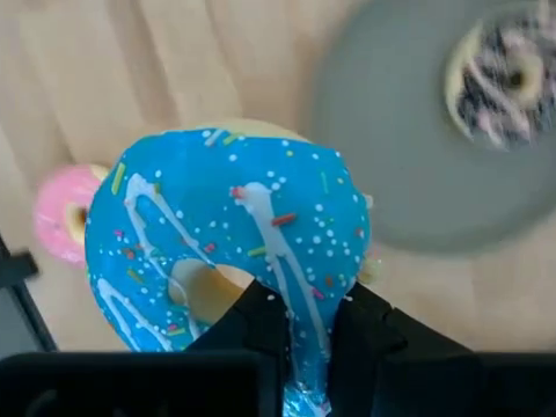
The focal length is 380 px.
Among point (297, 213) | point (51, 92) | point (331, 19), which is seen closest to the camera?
point (297, 213)

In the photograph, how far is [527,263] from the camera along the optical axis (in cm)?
28.3

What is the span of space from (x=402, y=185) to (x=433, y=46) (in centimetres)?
9.2

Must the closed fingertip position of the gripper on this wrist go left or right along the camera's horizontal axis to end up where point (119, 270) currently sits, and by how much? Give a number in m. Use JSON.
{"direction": "left", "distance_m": 0.047}

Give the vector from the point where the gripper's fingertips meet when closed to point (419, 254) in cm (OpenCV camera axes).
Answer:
(10.0, 1.5, 17.5)

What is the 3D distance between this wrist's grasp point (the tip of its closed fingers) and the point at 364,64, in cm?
18.5

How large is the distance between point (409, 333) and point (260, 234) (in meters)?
0.034

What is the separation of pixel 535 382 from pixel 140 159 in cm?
8.2

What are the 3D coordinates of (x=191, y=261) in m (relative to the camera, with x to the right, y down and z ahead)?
(-0.022, 0.013, 0.093)

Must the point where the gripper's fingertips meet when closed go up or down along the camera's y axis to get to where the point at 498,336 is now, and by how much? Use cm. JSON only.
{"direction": "down", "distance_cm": 8.1}

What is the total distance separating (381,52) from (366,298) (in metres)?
0.210

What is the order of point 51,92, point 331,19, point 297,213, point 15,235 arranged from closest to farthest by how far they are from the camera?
point 297,213 < point 331,19 < point 51,92 < point 15,235

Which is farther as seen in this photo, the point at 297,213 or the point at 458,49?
the point at 458,49

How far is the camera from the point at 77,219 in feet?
0.913

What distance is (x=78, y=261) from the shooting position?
0.920 ft

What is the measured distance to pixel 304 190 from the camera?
78 millimetres

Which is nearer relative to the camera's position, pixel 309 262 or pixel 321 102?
pixel 309 262

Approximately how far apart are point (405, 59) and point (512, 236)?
14.9 centimetres

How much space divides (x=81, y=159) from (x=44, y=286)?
0.125 meters

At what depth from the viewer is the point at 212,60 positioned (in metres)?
0.258

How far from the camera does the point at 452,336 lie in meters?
0.298

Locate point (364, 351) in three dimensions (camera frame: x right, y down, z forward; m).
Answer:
(0.015, 0.025, 0.065)

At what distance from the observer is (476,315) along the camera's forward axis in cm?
29.4

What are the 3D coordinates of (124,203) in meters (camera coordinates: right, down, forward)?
(-0.038, -0.001, 0.090)

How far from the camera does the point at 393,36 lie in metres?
0.244

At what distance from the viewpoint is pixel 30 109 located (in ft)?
0.910

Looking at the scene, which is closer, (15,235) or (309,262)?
(309,262)
